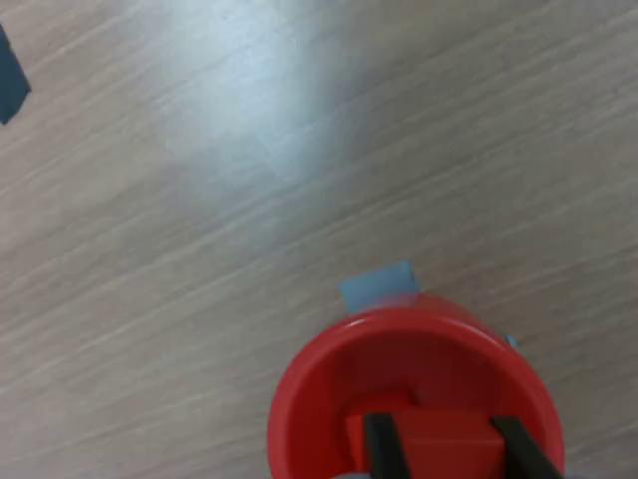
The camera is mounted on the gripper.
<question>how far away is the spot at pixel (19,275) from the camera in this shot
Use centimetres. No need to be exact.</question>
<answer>30cm</answer>
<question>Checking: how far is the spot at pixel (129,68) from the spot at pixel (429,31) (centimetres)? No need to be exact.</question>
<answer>13cm</answer>
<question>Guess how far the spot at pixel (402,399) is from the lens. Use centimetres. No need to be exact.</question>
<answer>26cm</answer>
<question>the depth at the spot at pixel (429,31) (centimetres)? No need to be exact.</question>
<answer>25cm</answer>
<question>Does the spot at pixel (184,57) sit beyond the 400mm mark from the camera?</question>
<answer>No</answer>
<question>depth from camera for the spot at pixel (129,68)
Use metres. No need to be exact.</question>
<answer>0.28m</answer>
